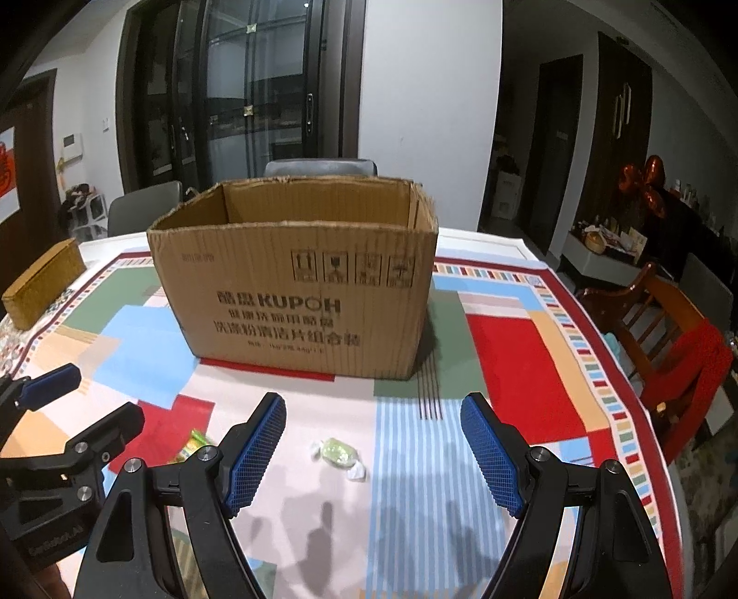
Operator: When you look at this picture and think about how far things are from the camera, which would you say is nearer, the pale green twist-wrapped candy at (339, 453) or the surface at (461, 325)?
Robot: the pale green twist-wrapped candy at (339, 453)
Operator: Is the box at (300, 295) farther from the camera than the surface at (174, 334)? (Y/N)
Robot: N
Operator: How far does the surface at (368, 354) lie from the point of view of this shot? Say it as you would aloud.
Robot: twenty-four centimetres
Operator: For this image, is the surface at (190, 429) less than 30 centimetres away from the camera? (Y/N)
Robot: Y
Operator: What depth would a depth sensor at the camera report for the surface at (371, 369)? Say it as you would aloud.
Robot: twenty-five centimetres
